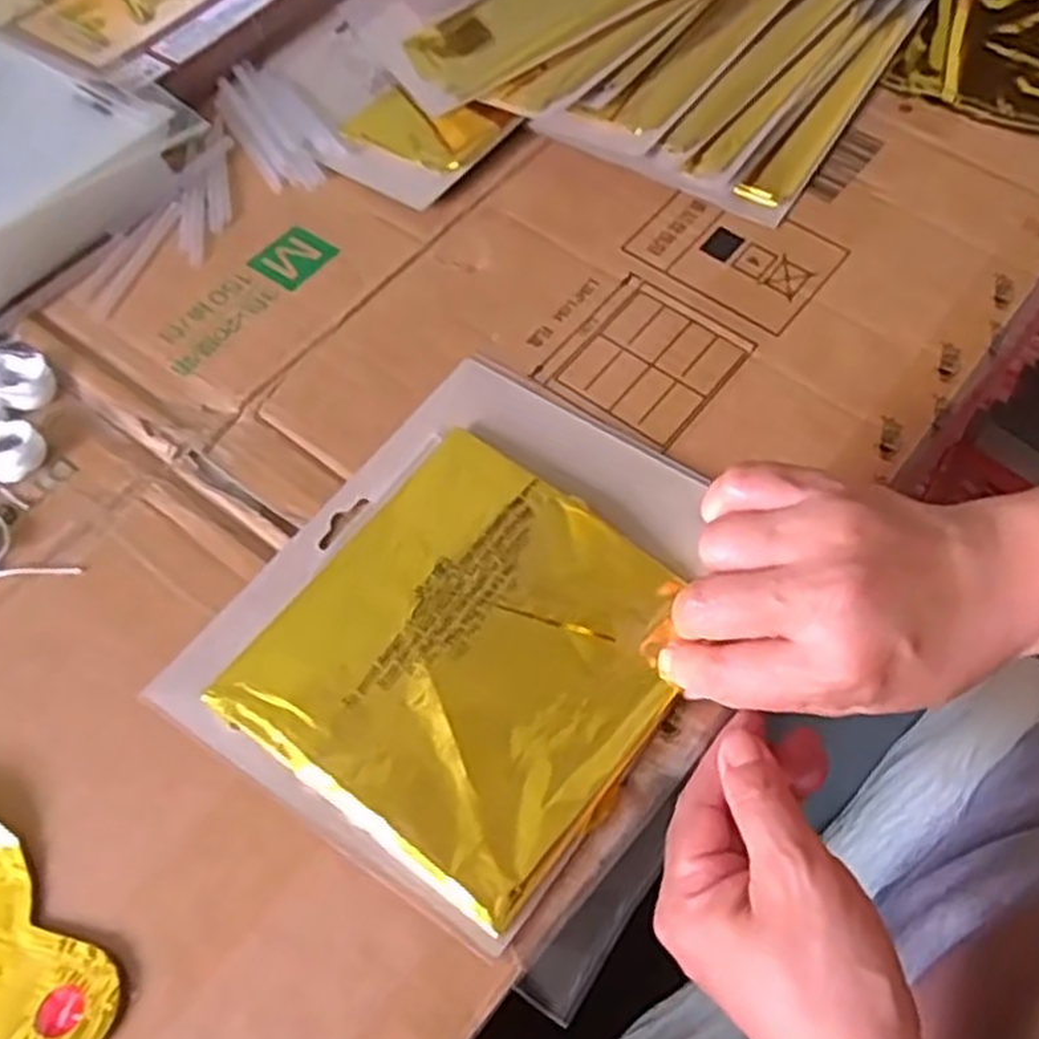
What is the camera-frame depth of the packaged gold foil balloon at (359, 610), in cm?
35.8
